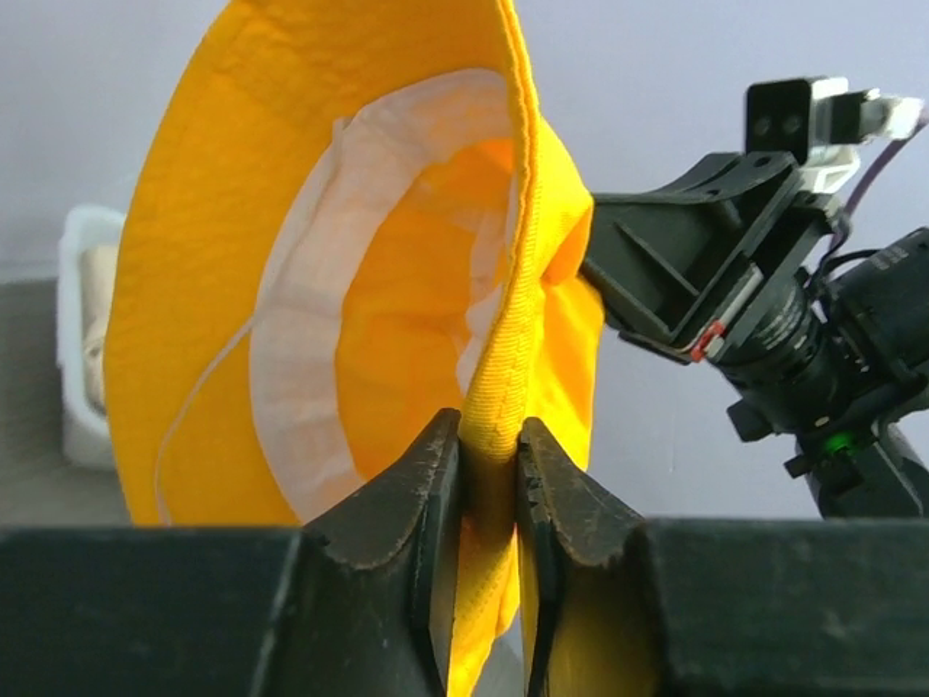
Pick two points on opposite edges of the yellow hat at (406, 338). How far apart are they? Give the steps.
Physical size ≈ 17.1 cm
Endpoints: (113, 307), (595, 359)
Apparent size = sqrt((595 - 113)^2 + (359 - 307)^2) = 485 px
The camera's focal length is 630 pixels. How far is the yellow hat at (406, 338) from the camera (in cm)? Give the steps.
Distance = focal length * physical size / apparent size = 630 * 17.1 / 485 = 22.2 cm
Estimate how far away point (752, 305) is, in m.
0.262
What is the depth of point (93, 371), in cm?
49.1
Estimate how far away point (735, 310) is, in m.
0.262
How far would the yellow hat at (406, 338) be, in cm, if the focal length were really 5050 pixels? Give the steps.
Distance = focal length * physical size / apparent size = 5050 * 17.1 / 485 = 178.1 cm
